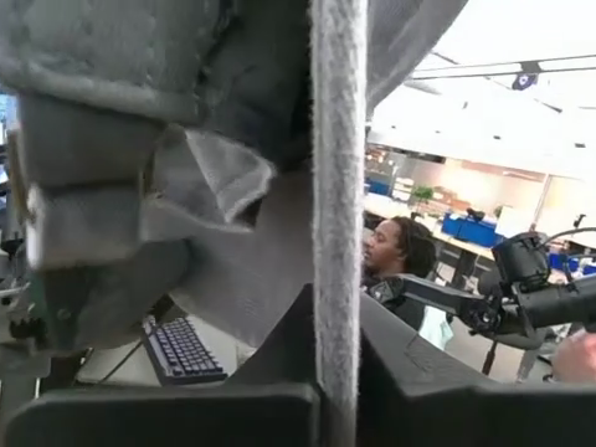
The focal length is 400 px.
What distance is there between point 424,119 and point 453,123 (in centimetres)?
38.1

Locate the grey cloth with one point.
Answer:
(198, 186)

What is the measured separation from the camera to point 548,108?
487.0 centimetres

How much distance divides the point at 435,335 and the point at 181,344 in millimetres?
972

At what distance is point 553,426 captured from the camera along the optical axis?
35mm

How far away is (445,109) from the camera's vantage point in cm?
535.3

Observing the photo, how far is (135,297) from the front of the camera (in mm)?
184

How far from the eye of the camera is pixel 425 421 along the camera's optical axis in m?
0.049

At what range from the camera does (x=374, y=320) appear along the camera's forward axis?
0.081m

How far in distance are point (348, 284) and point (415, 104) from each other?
19.287 ft

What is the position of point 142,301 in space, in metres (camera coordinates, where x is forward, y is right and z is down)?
(0.185, -0.073, 0.036)

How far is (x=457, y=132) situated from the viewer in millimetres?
5277

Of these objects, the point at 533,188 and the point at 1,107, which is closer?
the point at 1,107

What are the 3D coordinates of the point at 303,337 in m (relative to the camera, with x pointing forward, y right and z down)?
(0.074, 0.001, 0.021)

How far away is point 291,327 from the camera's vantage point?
7.8cm

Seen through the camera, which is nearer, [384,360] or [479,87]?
[384,360]

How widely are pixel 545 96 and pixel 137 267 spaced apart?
5797 millimetres

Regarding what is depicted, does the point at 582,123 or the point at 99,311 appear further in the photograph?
the point at 582,123
